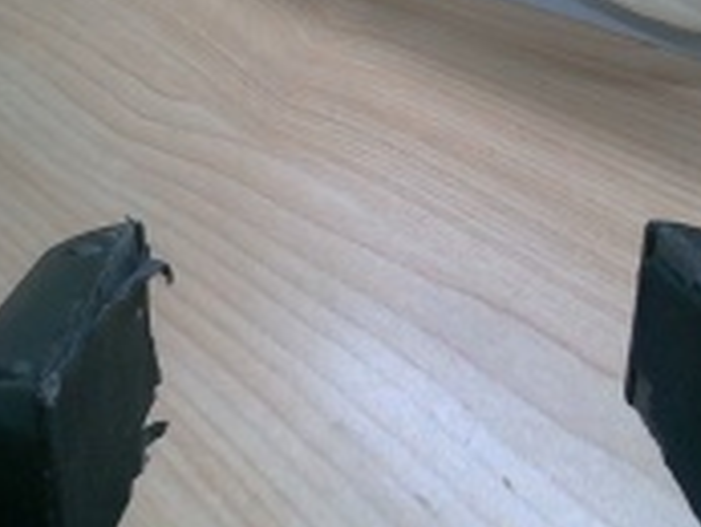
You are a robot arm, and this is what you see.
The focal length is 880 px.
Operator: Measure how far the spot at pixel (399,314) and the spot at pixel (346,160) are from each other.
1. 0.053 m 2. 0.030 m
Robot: 1.
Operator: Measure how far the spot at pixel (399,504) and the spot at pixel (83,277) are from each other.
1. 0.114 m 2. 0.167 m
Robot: 1.
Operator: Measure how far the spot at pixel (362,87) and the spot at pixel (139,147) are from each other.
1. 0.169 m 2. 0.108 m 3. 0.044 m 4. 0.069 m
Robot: 4.
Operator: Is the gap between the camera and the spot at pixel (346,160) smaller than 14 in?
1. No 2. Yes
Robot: 2.
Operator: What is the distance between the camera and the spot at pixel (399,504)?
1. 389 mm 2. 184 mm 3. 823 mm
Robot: 2.
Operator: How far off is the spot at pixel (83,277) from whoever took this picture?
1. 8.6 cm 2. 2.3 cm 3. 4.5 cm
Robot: 1.
